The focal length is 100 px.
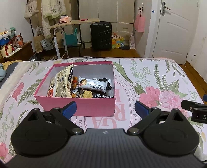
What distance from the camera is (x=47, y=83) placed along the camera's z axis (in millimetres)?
371

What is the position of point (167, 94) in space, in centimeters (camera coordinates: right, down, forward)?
(30.6, 6.6, 39.4)

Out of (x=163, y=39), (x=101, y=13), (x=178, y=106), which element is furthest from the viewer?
(x=101, y=13)

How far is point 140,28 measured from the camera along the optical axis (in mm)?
1316

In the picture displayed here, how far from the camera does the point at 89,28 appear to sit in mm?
1575

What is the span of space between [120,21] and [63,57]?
1.246 metres

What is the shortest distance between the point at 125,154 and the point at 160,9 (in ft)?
5.140

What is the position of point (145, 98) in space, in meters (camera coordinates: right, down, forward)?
(0.178, 0.077, 0.387)

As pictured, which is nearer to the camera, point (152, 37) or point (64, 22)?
point (64, 22)

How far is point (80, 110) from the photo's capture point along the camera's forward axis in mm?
312

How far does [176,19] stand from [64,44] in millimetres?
1795

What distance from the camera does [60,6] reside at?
1.177 meters

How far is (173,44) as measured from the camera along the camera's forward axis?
123.6cm

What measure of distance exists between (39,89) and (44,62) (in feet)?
1.566

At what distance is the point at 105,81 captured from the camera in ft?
1.140

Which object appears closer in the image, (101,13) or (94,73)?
(94,73)

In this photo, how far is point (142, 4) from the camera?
1.131 meters

